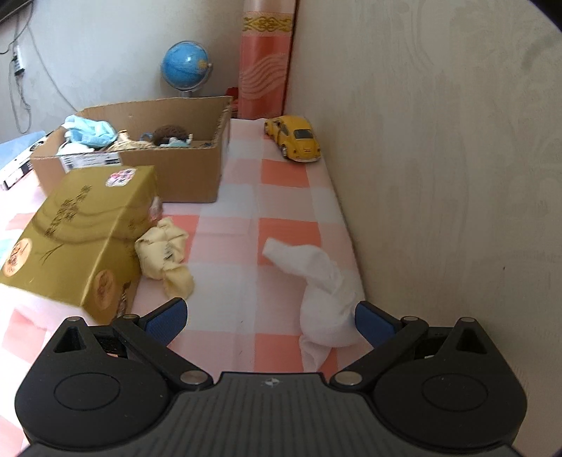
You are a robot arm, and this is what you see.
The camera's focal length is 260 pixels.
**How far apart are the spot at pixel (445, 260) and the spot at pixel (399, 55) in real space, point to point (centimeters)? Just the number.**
15.2

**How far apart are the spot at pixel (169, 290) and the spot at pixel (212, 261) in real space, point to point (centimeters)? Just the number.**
4.3

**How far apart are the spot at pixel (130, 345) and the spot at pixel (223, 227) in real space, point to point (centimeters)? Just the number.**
17.0

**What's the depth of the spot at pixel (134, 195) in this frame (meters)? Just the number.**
0.165

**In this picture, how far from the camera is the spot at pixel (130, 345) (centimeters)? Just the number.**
6.6

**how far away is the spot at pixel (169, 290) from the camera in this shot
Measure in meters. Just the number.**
0.175

